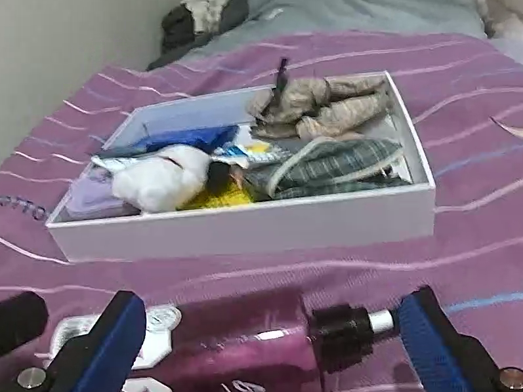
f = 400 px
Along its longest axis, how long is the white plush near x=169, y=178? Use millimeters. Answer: 65
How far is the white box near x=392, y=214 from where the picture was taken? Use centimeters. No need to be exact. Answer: 22
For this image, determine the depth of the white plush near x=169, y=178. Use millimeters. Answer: 247
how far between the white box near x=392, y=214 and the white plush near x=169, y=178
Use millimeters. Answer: 136
